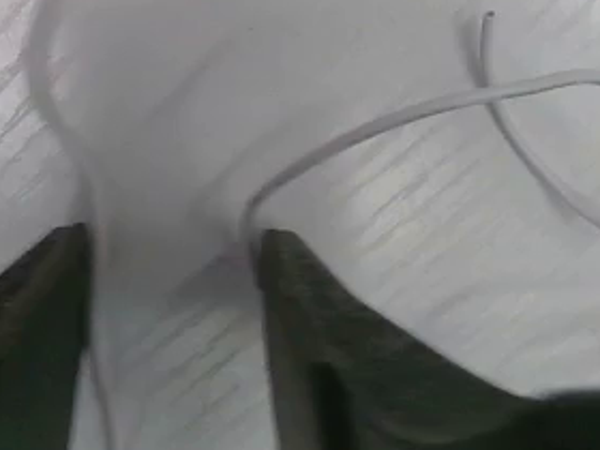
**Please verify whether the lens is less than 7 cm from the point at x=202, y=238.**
no

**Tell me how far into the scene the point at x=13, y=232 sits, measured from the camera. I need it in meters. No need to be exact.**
Somewhere near 0.15 m.

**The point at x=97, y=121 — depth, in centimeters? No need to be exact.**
14 cm or so.

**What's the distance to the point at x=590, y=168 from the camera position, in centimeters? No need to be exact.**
It's 15 cm away.

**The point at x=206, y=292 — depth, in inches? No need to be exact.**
Estimated at 6 in.

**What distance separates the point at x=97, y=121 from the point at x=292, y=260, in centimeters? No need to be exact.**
I'd say 4 cm.

